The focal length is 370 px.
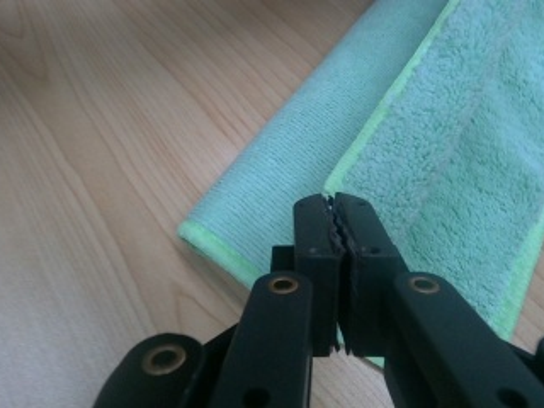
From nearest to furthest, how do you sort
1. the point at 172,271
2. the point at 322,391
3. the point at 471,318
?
the point at 471,318 → the point at 322,391 → the point at 172,271

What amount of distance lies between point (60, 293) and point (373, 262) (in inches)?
5.22

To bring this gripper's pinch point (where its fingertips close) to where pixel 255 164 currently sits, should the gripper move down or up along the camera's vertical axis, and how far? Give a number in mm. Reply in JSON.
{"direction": "up", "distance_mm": 26}

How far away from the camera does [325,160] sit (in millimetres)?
168

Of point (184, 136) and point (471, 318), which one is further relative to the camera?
point (184, 136)

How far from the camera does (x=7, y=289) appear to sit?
0.505 feet

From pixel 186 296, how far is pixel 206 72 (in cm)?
12.2

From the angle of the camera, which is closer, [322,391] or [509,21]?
[322,391]

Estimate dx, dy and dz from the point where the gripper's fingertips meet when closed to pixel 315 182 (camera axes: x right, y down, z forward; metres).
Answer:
(0.003, -0.018, 0.052)

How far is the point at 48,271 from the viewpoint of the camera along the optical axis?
0.515ft

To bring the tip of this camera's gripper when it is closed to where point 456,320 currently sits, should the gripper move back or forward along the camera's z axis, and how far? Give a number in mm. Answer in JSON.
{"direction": "back", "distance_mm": 52}

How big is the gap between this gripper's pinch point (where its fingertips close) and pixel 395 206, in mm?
45

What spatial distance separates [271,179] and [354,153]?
0.125 ft

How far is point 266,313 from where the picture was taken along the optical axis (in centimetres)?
6.5

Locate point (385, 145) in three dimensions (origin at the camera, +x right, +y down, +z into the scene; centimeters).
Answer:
(4.7, -2.5, 15.2)

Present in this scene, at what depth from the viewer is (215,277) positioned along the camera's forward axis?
15.3cm

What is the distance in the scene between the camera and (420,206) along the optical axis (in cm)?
15.1

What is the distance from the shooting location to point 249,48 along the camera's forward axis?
0.21m

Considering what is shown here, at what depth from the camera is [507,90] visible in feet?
0.58

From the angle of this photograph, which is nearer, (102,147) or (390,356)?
(390,356)

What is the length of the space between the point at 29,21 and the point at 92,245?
157mm

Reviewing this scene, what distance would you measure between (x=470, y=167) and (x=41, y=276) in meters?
0.19

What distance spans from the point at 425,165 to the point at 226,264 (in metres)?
0.09

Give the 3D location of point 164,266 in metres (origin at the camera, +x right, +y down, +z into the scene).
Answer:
(-0.044, 0.026, 0.156)

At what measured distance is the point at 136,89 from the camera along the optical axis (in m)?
0.20

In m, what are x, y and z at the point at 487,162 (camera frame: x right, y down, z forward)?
(0.099, -0.019, 0.163)

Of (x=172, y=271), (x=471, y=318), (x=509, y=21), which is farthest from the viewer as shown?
(x=509, y=21)
